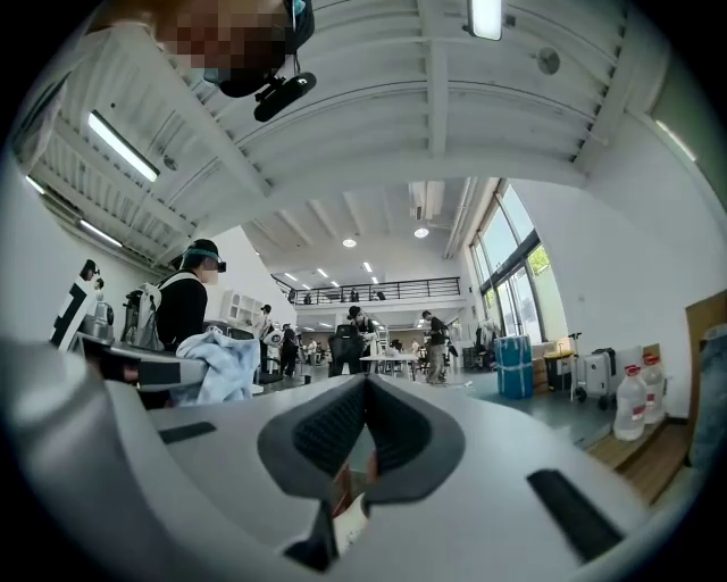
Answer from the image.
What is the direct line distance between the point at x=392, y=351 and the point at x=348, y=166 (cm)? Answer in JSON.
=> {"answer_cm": 205.8}
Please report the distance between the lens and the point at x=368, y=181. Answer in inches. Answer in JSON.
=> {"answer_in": 61.6}
